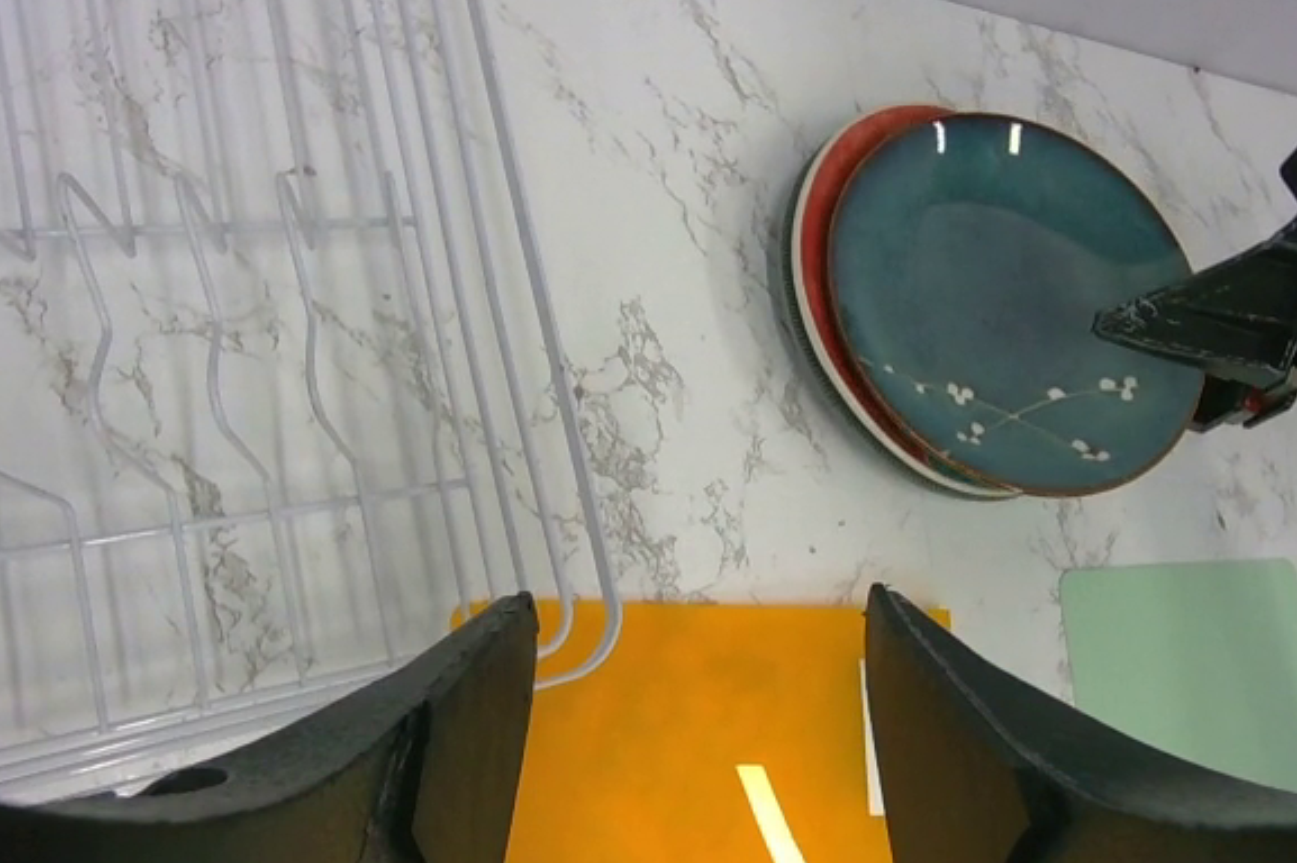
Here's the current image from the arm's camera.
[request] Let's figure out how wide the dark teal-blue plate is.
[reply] 0.219 metres
